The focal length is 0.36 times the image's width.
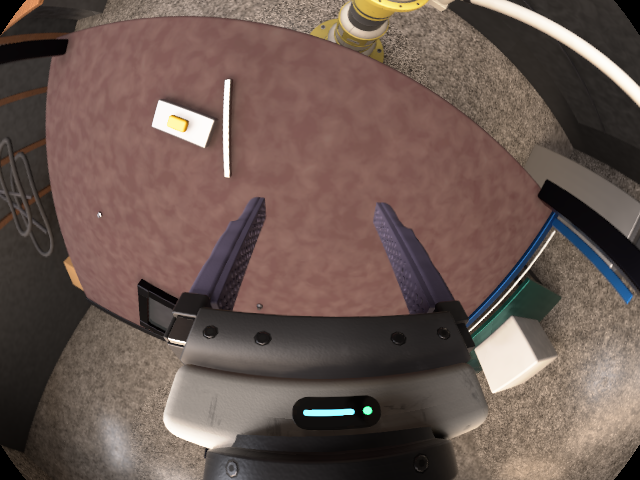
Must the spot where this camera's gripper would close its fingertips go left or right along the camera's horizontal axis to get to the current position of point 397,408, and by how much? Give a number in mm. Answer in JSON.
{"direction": "right", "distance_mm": 17}

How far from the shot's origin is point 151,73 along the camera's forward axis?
0.32 metres

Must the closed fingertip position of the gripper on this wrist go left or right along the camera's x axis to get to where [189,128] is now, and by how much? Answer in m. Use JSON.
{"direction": "left", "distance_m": 0.278}

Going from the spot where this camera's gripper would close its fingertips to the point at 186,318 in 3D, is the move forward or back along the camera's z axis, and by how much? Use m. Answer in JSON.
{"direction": "back", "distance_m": 0.100}

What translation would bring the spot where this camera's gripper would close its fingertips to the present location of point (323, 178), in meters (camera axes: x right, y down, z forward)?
(0.007, -0.113, 0.326)

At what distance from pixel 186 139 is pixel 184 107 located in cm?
7.2

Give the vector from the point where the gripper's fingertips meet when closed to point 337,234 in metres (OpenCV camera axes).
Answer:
(0.044, 0.009, 0.408)

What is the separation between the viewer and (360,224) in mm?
559

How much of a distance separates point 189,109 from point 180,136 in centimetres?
6.3

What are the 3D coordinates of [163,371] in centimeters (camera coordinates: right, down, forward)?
(-180.8, 151.9, 190.1)

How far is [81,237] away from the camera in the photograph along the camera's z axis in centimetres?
56.0

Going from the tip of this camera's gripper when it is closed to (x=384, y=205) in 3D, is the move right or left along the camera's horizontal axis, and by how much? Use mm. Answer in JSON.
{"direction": "right", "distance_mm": 46}

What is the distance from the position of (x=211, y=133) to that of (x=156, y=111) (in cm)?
15.4

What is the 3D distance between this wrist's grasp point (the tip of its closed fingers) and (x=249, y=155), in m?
0.37

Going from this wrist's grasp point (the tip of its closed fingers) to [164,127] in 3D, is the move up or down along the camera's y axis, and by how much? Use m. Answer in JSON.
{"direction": "up", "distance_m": 0.227}

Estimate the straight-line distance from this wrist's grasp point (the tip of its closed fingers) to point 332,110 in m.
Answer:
0.34

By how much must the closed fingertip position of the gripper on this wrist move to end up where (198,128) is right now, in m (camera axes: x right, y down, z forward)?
(-0.255, -0.211, 0.227)

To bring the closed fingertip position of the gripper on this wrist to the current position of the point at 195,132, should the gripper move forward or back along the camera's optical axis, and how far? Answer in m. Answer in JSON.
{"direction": "forward", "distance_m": 0.231}

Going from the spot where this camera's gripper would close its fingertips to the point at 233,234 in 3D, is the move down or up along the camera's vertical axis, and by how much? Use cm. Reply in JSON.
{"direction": "down", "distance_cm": 2.0}

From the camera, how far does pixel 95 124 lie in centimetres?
35.6
